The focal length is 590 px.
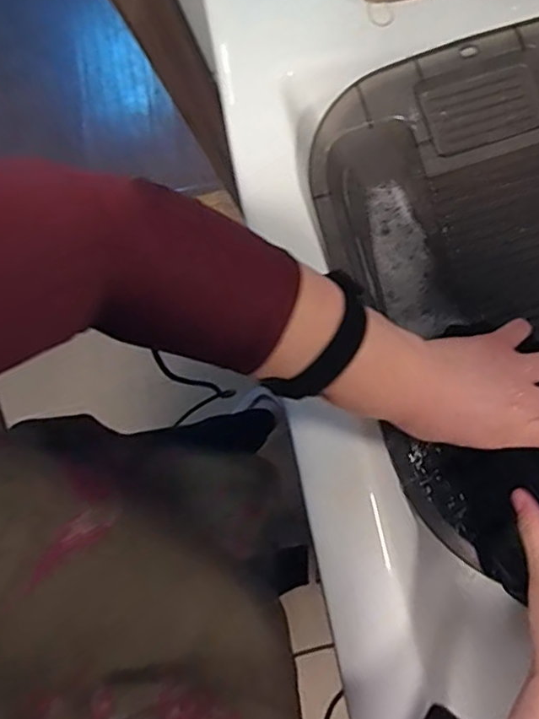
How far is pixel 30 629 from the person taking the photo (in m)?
0.214

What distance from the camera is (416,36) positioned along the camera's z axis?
1.682 feet

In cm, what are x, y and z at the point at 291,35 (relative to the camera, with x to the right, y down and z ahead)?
(2.3, -31.2, 53.7)

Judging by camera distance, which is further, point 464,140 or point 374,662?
point 464,140

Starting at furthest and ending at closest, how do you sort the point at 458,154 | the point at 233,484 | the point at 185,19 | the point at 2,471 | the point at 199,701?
the point at 185,19
the point at 458,154
the point at 233,484
the point at 199,701
the point at 2,471

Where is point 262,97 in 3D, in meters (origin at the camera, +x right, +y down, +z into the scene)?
(-0.003, -0.245, 0.533)

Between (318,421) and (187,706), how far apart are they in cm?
25.4

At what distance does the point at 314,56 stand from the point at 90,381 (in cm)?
81.7

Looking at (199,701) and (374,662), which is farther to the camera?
(374,662)

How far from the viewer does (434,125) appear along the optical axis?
0.476m

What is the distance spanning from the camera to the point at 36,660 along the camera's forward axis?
213mm

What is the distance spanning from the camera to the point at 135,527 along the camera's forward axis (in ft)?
0.797

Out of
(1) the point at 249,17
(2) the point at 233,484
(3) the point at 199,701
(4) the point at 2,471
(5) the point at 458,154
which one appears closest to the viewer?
(4) the point at 2,471

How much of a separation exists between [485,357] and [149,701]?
0.904 ft

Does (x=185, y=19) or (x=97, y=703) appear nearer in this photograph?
(x=97, y=703)

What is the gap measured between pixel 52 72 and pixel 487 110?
1431 mm

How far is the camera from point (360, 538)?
0.453 m

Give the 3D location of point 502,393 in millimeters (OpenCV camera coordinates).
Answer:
(161, 23, 381)

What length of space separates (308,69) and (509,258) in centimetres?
26.0

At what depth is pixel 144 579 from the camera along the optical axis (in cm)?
24.4

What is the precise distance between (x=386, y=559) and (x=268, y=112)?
39.6 centimetres

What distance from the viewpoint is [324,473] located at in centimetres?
46.0

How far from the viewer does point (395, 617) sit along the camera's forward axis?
1.436 ft
